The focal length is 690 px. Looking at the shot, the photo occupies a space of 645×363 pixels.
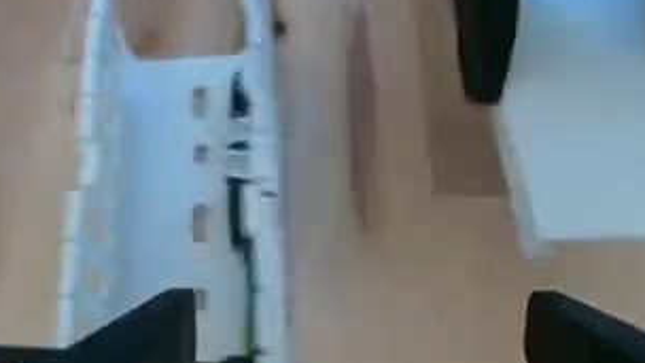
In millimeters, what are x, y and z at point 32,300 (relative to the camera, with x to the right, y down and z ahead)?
(-87, 35, 201)

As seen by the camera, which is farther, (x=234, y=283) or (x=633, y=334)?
(x=234, y=283)

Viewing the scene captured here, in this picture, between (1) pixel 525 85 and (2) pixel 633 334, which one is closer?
(2) pixel 633 334

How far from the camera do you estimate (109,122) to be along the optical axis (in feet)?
0.750

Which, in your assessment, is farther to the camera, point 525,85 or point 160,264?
point 160,264

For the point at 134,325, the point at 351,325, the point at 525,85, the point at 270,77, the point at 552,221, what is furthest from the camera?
the point at 270,77

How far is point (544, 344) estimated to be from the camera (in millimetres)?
99

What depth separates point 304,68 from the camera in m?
0.240

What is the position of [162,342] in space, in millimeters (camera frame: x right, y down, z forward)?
(-20, 20, 85)

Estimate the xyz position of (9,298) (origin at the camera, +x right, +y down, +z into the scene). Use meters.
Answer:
(-0.094, 0.035, 0.201)

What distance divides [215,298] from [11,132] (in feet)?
0.312

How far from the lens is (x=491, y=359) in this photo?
189 mm

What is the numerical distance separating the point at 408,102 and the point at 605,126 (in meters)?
0.093

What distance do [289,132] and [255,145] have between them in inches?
0.49

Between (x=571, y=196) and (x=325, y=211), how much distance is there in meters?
0.092

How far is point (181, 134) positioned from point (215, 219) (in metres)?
0.034

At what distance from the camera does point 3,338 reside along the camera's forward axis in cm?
19.5

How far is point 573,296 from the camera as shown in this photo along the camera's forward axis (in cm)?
19.8

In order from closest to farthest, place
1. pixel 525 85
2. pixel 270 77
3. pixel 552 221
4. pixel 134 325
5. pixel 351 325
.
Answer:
pixel 134 325 → pixel 552 221 → pixel 525 85 → pixel 351 325 → pixel 270 77

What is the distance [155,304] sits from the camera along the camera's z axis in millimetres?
96

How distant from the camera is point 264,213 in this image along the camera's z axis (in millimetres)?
211

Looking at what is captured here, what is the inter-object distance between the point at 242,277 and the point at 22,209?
7.6 cm

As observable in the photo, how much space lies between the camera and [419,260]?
0.204 metres
